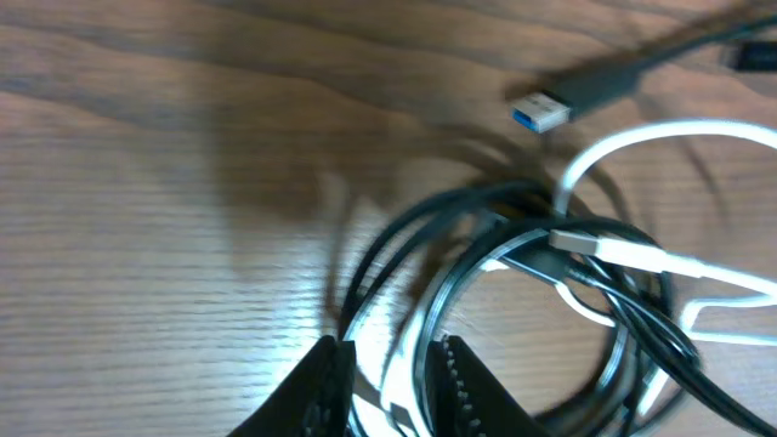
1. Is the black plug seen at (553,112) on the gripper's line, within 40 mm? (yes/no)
no
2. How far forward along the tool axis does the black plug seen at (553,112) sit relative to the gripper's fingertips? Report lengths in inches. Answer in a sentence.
Counting only the direction the gripper points, the black plug seen at (553,112) is ahead of the jaw tips by 2.0 in.
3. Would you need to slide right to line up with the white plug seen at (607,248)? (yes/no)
yes
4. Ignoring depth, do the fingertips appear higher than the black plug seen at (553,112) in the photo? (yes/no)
No.
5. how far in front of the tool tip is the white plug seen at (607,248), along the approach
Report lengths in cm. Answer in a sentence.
For the fingertips to be even with the white plug seen at (607,248), the arm must advance 2.0 cm.
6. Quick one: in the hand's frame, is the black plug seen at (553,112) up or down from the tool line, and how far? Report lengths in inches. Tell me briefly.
The gripper should go 1.9 in up.
